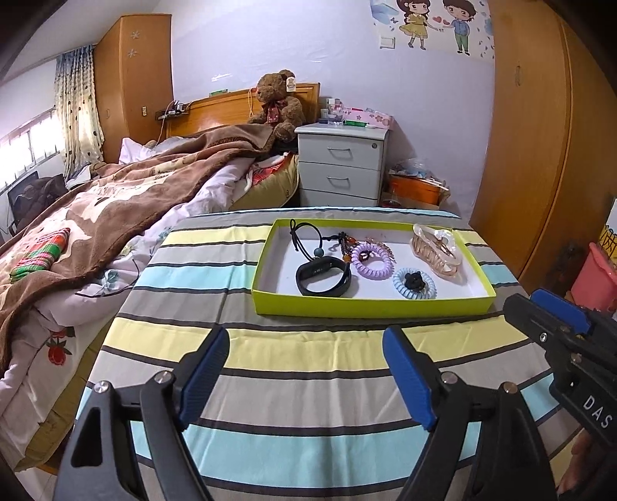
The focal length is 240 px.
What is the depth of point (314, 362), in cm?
20.2
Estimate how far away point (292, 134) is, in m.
1.007
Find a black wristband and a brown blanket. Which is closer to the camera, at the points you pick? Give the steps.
Black wristband: at (318, 266), depth ≈ 28.1 cm
Brown blanket: at (114, 207), depth ≈ 58.0 cm
Comparison: 28.1 < 58.0
Answer: black wristband
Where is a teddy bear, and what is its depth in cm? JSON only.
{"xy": [281, 112], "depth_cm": 101.7}
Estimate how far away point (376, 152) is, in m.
0.893
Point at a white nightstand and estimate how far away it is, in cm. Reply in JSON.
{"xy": [341, 162], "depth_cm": 98.3}
